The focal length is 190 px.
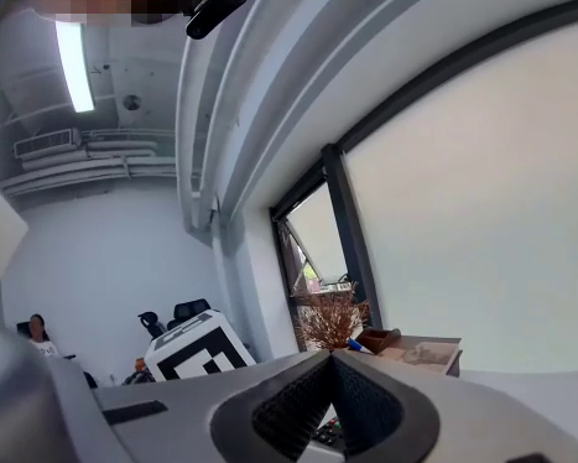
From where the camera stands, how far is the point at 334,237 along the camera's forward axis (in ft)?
4.277

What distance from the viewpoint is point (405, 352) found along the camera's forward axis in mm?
297

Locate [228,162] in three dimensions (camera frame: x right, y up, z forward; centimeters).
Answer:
(-50.6, 56.6, 155.2)

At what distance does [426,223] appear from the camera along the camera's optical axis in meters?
0.649

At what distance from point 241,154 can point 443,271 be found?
143.1cm

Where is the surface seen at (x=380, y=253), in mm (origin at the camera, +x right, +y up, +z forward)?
(455, -101, 856)

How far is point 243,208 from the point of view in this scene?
1727 mm

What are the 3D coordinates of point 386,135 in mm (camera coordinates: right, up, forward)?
(451, 488, 803)

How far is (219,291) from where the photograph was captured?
2367 millimetres

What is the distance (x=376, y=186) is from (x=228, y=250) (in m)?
1.913

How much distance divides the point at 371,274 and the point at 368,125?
2.506 feet

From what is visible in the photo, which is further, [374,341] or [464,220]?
[464,220]

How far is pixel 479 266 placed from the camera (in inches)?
17.76

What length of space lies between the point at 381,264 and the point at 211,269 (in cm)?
219.0

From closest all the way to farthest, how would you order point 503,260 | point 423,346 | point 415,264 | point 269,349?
point 423,346, point 503,260, point 415,264, point 269,349

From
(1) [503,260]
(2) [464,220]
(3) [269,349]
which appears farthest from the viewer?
(3) [269,349]

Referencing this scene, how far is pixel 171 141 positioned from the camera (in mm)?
2352

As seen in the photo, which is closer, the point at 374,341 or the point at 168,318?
the point at 374,341

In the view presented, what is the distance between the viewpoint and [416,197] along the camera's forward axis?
0.688m

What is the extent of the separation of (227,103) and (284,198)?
34.47 inches

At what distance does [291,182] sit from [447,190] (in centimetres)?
106.1

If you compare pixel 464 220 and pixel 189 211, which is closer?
pixel 464 220

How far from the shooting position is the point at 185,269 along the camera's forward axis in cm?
228.1
